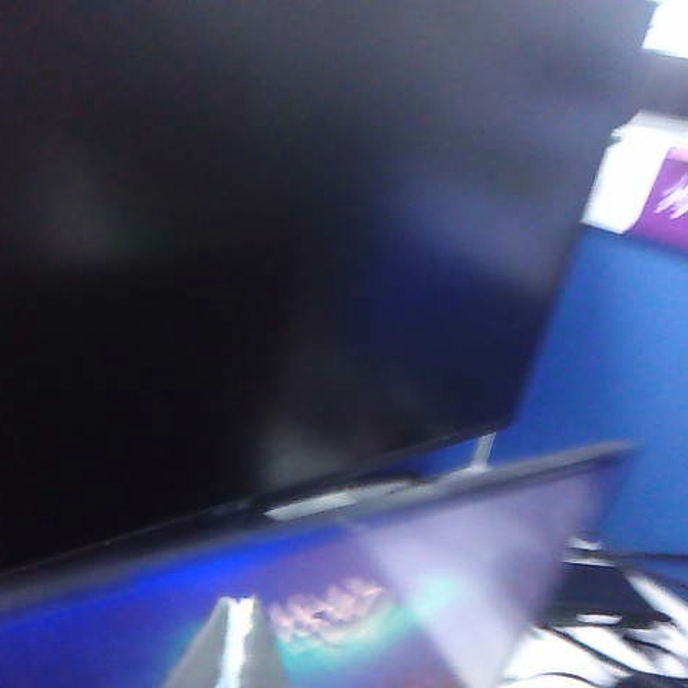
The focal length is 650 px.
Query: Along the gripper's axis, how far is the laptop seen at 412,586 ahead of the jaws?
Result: 149 mm.
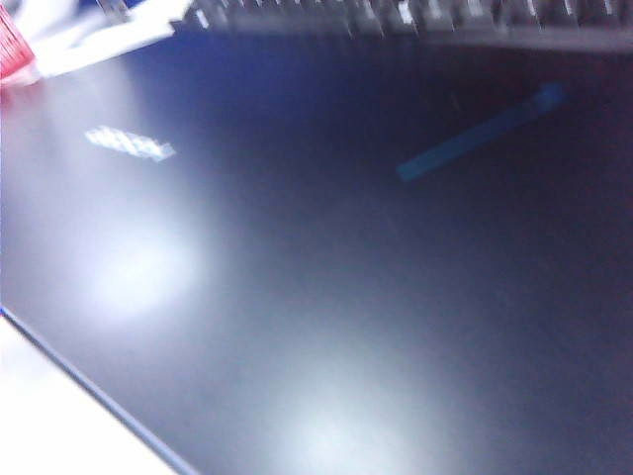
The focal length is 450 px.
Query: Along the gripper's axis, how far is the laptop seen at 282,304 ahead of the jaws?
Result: 71 mm.
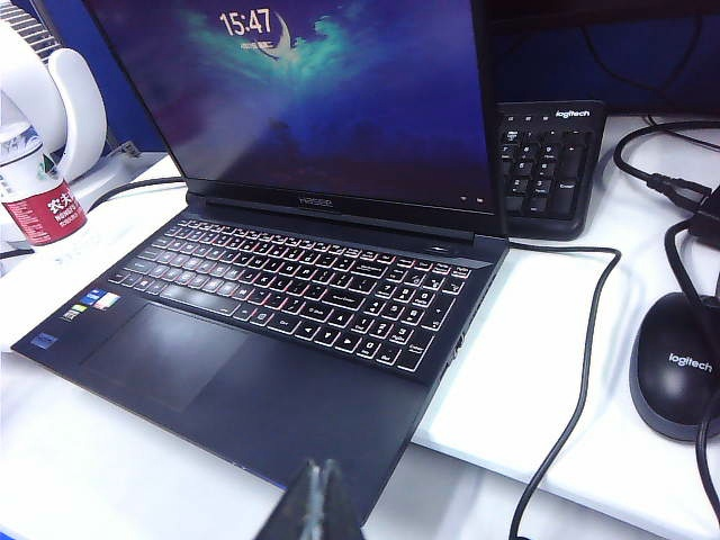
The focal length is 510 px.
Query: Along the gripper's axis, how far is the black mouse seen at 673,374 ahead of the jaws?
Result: 142 mm.
